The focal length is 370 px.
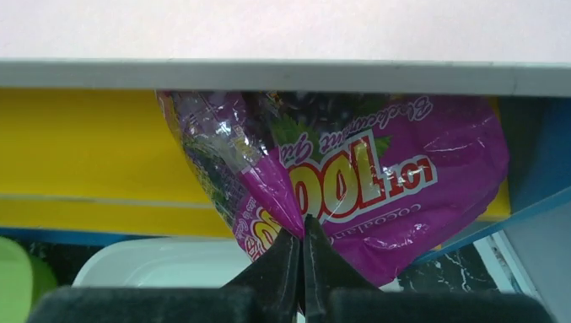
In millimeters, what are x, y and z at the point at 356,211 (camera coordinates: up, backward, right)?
(-21, -148, 29)

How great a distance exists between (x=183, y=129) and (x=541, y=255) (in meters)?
0.46

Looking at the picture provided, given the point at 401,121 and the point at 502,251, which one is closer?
the point at 401,121

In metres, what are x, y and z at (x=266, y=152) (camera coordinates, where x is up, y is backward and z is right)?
(0.003, -0.128, -0.006)

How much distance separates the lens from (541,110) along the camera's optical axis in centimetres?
16.3

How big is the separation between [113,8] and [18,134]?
0.20 m

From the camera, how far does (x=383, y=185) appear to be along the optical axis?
0.490ft

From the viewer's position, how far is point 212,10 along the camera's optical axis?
85 mm

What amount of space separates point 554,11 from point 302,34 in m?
0.05

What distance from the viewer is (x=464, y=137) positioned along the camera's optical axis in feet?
0.50

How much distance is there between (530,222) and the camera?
0.41 metres

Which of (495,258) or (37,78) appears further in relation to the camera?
(495,258)

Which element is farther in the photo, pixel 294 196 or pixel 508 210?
pixel 508 210

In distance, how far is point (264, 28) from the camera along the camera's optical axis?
8.2 centimetres

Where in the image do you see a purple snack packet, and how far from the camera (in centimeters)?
(353, 174), 14.8 centimeters

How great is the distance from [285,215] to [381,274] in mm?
57

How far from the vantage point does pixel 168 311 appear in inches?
1.27

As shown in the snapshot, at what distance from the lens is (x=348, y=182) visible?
0.15m
